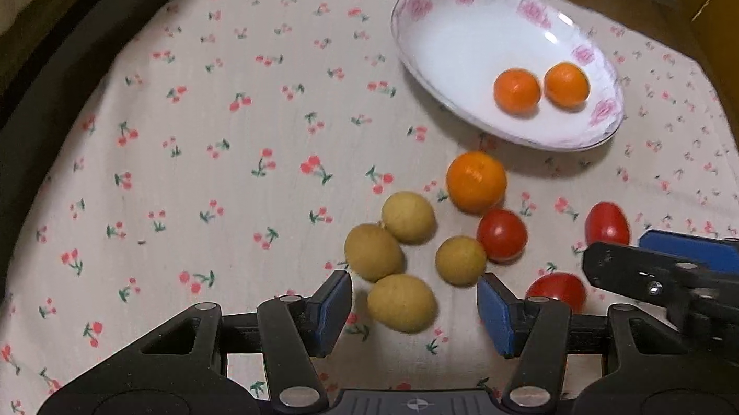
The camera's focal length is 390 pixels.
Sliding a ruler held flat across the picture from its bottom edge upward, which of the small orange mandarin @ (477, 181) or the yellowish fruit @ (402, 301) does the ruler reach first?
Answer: the yellowish fruit
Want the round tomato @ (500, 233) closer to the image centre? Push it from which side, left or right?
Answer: right
